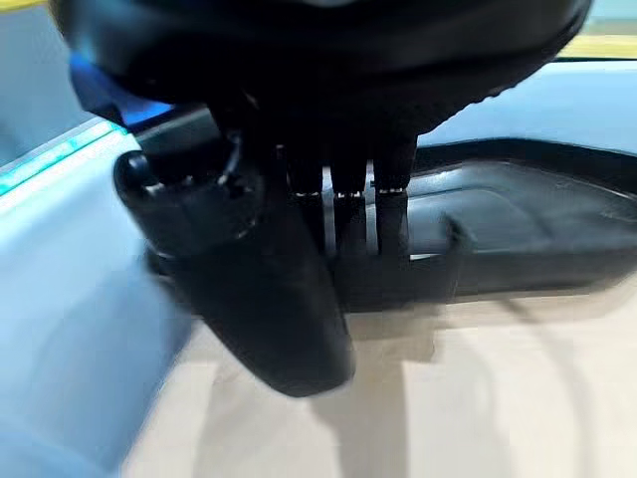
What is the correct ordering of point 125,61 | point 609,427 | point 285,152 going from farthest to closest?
point 609,427, point 285,152, point 125,61

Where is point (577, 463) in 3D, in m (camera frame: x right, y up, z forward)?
(0.108, -0.091, 0.124)

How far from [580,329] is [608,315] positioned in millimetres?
20

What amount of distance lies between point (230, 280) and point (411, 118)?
0.166 ft

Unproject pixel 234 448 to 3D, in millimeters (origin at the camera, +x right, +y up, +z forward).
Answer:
(-43, -102, 153)

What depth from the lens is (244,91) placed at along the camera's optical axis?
5.4 cm

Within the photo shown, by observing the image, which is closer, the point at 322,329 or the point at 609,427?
the point at 322,329

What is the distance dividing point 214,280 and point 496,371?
160 millimetres

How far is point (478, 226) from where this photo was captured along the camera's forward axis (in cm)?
17.6

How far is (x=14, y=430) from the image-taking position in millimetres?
124

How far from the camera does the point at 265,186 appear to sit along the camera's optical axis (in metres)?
0.06

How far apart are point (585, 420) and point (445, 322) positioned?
0.07 m

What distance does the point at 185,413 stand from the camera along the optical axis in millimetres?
171

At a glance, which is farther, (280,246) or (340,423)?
(340,423)

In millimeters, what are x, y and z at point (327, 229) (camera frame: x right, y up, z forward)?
(3, 6, 100)

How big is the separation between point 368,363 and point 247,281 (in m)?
0.13

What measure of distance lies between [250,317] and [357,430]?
11.3 cm

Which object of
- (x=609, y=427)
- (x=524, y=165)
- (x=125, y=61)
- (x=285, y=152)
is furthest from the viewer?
(x=524, y=165)

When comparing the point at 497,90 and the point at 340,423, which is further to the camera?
the point at 340,423

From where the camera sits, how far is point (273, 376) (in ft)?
0.28

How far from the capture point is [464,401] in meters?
0.15

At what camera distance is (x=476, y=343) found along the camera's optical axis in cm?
17.2

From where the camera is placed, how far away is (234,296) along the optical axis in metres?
0.07
